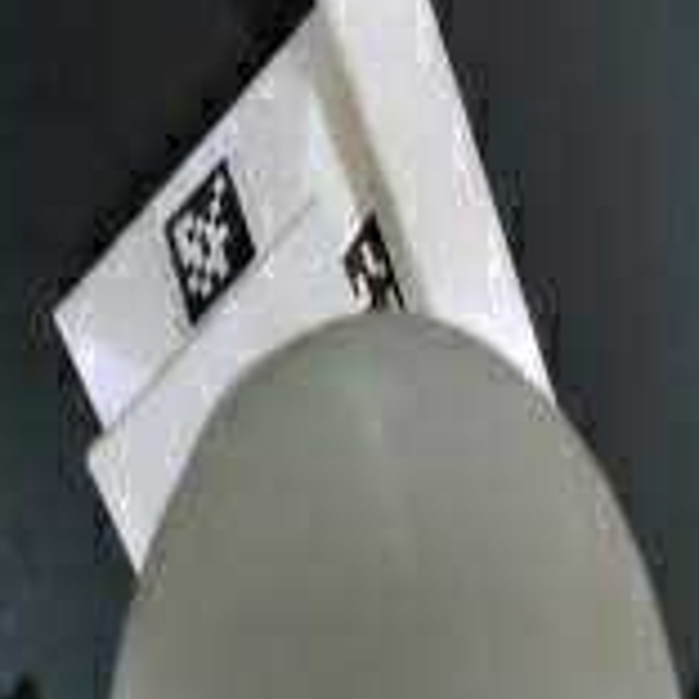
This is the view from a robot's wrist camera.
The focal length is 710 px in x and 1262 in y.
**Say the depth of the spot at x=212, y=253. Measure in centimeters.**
18.3 cm.

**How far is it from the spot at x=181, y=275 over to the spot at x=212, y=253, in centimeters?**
0.9 cm.

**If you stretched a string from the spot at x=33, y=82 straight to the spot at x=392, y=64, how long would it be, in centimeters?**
9.7 cm.

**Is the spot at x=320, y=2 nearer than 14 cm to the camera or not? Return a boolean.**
False

